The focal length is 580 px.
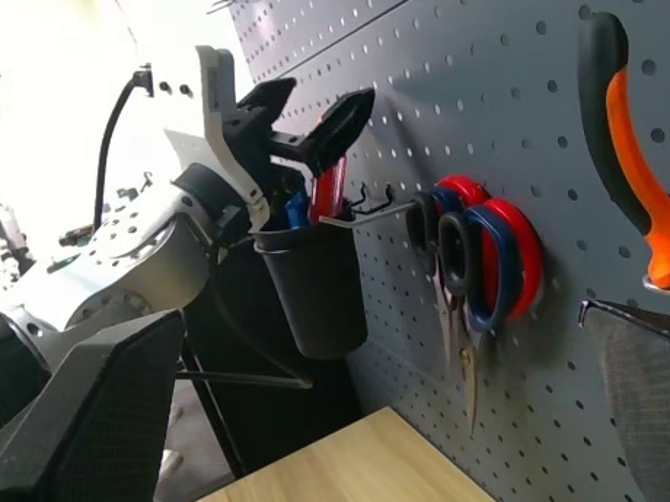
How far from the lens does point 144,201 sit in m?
0.31

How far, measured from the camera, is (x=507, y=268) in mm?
282

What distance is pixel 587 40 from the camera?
165 millimetres

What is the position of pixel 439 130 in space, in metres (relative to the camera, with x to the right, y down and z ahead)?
(0.060, -0.070, 0.335)

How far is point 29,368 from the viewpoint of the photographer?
261 millimetres

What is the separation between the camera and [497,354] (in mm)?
358

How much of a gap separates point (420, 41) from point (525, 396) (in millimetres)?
218

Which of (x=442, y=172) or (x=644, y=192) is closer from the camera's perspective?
(x=644, y=192)

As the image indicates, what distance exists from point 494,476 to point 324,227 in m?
0.24

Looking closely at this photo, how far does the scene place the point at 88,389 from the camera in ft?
0.23

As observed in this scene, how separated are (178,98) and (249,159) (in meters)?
0.05

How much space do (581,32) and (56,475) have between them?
0.17 metres

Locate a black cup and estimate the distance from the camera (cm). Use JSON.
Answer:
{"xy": [312, 284], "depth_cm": 41.6}

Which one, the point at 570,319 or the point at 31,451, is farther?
the point at 570,319

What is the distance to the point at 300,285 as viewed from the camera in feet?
1.37

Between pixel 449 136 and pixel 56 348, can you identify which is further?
pixel 449 136

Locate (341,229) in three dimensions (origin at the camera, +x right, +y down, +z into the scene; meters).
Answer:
(0.005, -0.015, 0.414)

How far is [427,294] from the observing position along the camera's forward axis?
1.420 ft
